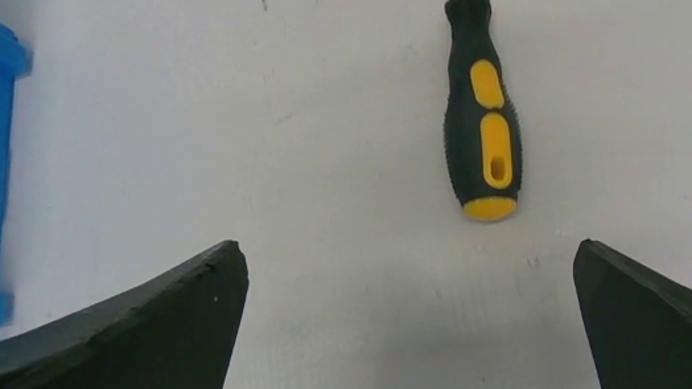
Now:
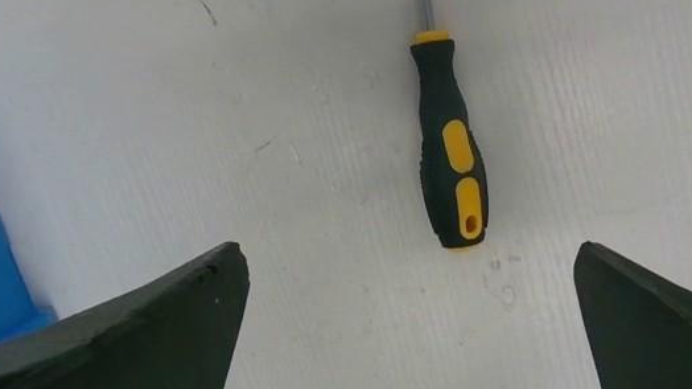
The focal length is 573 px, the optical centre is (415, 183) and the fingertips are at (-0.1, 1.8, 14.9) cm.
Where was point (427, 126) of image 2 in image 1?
[455, 71]
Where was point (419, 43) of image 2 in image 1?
out of view
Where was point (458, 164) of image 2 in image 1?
[485, 100]
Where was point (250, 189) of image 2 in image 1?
[261, 162]
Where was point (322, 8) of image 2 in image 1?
out of view
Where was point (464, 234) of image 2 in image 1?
[488, 181]
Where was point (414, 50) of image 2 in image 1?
[447, 8]
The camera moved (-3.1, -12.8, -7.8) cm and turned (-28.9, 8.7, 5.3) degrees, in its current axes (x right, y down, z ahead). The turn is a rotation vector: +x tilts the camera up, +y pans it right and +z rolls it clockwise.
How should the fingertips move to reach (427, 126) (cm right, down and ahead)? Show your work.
Same point in image 1: (455, 71)
Lens distortion: small
With the camera's turn undone = (455, 71) rotated by (28.9, -8.7, -5.3) degrees = (335, -298)
Shift in y = -298 - 126 = -424 px
Pixels from centre = -298 - 183 = -481 px
Depth = (focal length * move down - pixels from centre * move ahead) / shift = (573 * (-12.8) - (-481) * (-7.8)) / (-424) = (-7334.4 - 3751.8) / (-424) = -11086.2 / (-424) = 26.1 cm
Right of the camera = (x - centre x) * depth / focal length = (427 - 415) * 26.1 / 573 = 0.5 cm
Down from the camera = (y - centre y) * depth / focal length = (126 - 183) * 26.1 / 573 = -2.6 cm
From the fingertips = (right, down, depth) - fingertips = (0.5, -2.6, 26.1) - (-0.1, 1.8, 14.9) = (0.6, -4.4, 11.2) cm
Between the fingers? no
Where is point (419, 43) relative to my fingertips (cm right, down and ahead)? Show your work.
Same point in image 1: out of view, so can't triangulate
Depth ~ 25.6 cm
Right of the camera = (x - centre x) * depth / focal length = (419 - 415) * 25.6 / 573 = 0.2 cm
Down from the camera = (y - centre y) * depth / focal length = (43 - 183) * 25.6 / 573 = -6.3 cm
From the fingertips = (right, down, depth) - fingertips = (0.2, -6.3, 25.6) - (-0.1, 1.8, 14.9) = (0.3, -8.1, 10.7) cm
Between the fingers? no
